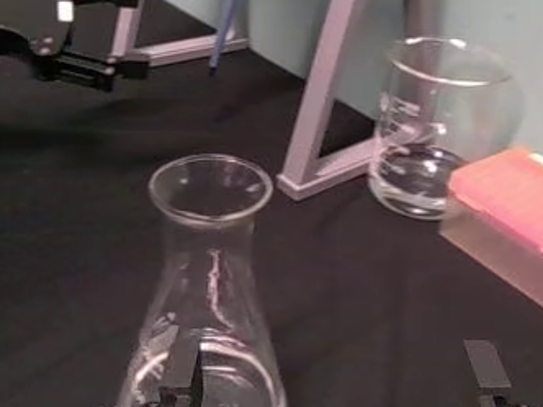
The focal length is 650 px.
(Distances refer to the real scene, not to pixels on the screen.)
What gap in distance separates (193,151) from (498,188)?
0.25 metres

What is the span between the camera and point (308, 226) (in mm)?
474

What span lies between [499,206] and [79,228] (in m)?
0.29

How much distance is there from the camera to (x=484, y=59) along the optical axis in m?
0.47

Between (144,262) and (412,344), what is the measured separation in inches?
6.97

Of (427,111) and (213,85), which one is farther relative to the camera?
(213,85)

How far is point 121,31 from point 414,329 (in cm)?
43.2

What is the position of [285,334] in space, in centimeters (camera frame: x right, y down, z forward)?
(0.9, 7.6, 38.5)

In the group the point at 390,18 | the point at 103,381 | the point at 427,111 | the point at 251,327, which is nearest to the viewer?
the point at 251,327

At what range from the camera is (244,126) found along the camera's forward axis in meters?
0.59

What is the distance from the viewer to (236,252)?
0.795ft

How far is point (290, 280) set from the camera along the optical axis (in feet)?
1.39

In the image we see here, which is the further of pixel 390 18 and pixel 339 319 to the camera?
pixel 390 18

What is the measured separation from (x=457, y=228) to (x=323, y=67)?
15.1cm

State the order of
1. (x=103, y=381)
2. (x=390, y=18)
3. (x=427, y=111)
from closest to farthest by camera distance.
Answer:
(x=103, y=381) → (x=427, y=111) → (x=390, y=18)

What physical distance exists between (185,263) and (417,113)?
259 millimetres

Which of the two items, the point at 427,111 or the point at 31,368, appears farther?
the point at 427,111

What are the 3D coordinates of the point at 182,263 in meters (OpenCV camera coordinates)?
(-0.033, 0.022, 0.245)

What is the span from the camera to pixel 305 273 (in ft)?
1.41

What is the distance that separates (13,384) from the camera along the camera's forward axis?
1.122ft

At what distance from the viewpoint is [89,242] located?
43.9 centimetres

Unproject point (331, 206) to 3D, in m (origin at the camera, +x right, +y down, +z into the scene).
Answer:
(0.046, 0.002, 0.496)

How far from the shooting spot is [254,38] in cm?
75.3
